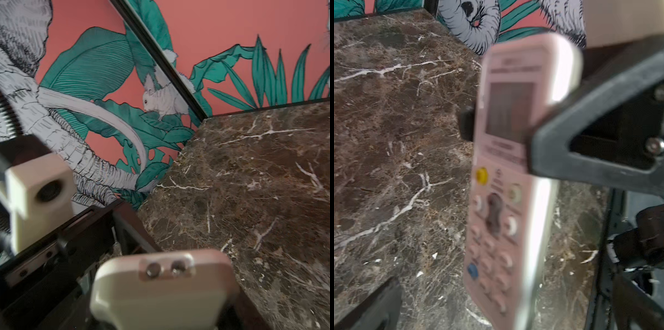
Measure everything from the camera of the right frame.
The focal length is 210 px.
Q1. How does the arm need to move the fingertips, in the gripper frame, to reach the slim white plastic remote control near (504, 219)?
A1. 0 mm to the right, 28 mm up and 10 mm forward

